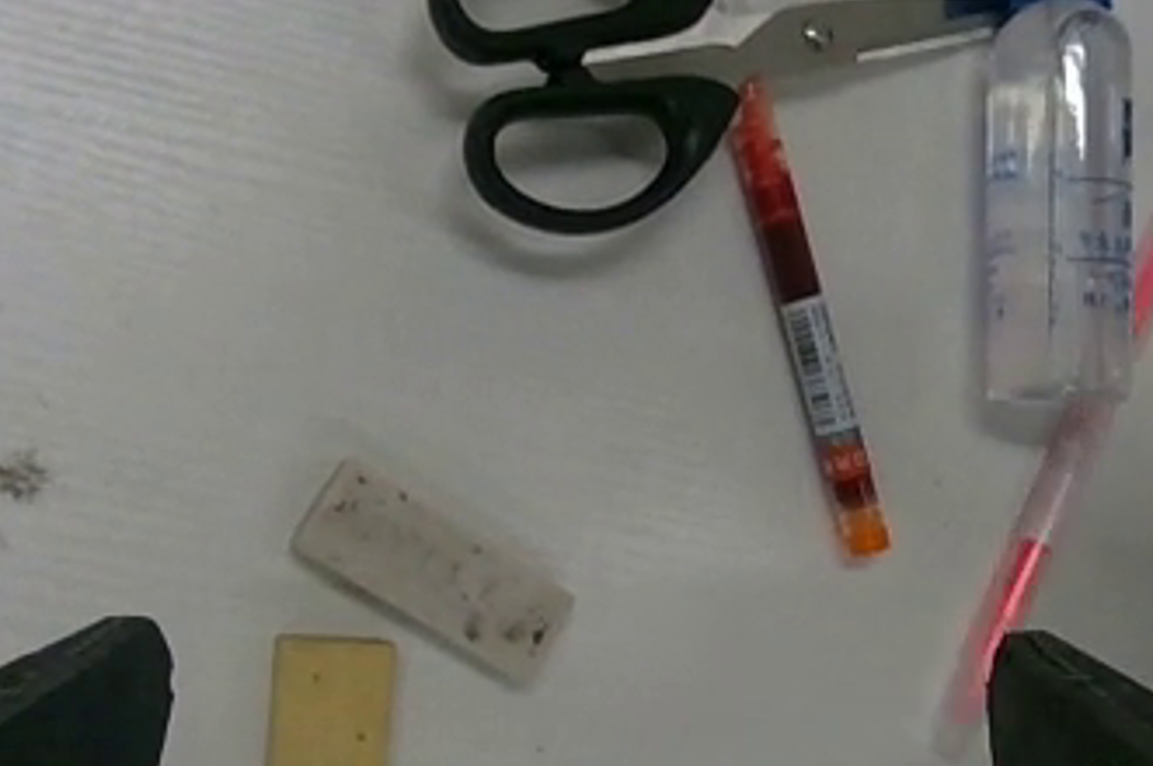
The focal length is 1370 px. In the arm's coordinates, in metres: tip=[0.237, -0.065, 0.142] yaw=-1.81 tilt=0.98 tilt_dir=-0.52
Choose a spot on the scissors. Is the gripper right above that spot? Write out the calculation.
Scissors: at (660, 57)
Spot straight below the gripper: (347, 603)
Gap right in the image: about 0.058 m
Gap up in the image: about 0.111 m
Image right, in the arm's axes = (cos(yaw), sin(yaw)) = (cos(-1.81), sin(-1.81)) = (-0.237, -0.972)
Image up, in the arm's axes = (-sin(yaw), cos(yaw)) = (0.972, -0.237)
Move = gap right * image right + gap up * image up = 0.058 * (-0.237, -0.972) + 0.111 * (0.972, -0.237) = (0.094, -0.083) m
New position = tip + move = (0.237, -0.065) + (0.094, -0.083) = (0.331, -0.148) m
Distance to move = sqrt(0.094^2 + (-0.083)^2) = 0.125 m
Lined up (within 0.02 m)? 0.125 >= 0.02, so no
